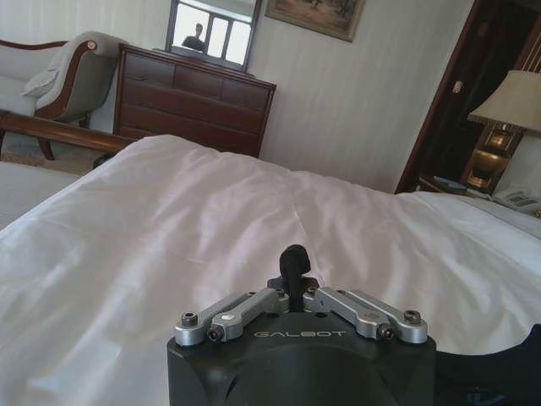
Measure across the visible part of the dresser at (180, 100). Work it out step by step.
True size ≈ 113.9 cm
Edge pixels: (117, 89), (267, 117)
Apparent size = √((267 − 117)² + (117 − 89)²) = 153 px
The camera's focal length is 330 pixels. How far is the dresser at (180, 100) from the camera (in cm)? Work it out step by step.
Depth = focal length × true size ÷ apparent size = 330 × 113.9 ÷ 153 = 245.7 cm
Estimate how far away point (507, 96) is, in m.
1.93
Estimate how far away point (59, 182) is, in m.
1.04
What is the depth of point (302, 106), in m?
3.15
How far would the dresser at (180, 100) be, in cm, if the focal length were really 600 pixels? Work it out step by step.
Depth = focal length × true size ÷ apparent size = 600 × 113.9 ÷ 153 = 446.7 cm
